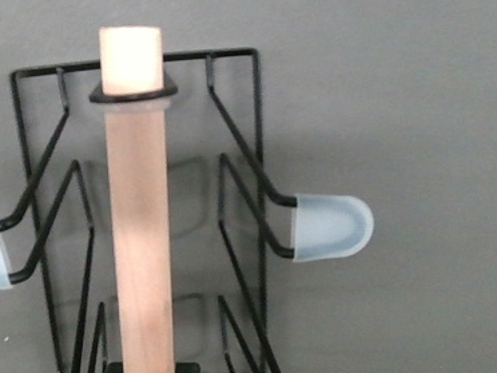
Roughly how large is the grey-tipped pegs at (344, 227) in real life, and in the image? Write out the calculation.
True size ≈ 2.5 cm
Edge pixels: (291, 227), (373, 227)
Size in the image = 373 - 291 = 82 px
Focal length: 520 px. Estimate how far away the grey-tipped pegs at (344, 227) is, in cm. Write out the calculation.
Distance from the camera = focal length · true size / size in the image = 520 · 2.5 / 82 = 15.9 cm
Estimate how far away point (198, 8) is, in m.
0.28
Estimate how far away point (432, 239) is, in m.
0.33
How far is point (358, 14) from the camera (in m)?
0.28
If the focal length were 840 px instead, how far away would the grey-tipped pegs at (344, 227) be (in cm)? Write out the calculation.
Distance from the camera = focal length · true size / size in the image = 840 · 2.5 / 82 = 25.6 cm
